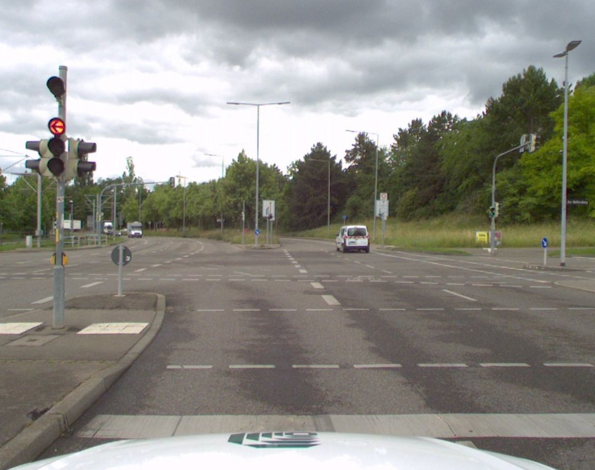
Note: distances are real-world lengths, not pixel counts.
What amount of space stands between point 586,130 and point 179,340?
51.4m

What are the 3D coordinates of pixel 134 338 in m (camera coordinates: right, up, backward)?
(-2.22, -1.38, -7.24)

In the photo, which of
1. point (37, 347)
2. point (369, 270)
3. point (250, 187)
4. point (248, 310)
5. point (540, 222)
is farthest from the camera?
point (250, 187)

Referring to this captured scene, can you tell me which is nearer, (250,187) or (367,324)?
(367,324)

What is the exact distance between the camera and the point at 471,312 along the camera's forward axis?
977cm

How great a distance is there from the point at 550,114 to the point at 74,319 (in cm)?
5000

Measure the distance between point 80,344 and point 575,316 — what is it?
785 cm

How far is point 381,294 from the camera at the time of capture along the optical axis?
12448mm

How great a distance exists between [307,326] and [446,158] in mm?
56394

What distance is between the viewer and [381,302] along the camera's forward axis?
1108 centimetres

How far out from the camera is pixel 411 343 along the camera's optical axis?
7.30 meters

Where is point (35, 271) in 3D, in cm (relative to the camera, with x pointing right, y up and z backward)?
(-983, -135, -1977)

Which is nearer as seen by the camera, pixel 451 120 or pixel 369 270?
pixel 369 270

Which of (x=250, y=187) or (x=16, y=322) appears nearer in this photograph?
(x=16, y=322)

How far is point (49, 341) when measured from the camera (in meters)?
7.14

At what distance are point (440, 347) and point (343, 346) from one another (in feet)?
3.98

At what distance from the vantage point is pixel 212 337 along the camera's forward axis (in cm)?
764

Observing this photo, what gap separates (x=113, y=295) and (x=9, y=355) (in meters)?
4.79

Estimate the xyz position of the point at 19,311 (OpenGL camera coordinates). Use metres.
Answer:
(-5.10, -1.39, -9.70)

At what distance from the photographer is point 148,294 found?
444 inches

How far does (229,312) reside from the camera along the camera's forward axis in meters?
9.88

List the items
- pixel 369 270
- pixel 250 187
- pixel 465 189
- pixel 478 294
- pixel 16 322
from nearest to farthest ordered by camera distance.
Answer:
1. pixel 16 322
2. pixel 478 294
3. pixel 369 270
4. pixel 250 187
5. pixel 465 189

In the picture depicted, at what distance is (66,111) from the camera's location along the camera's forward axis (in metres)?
8.01
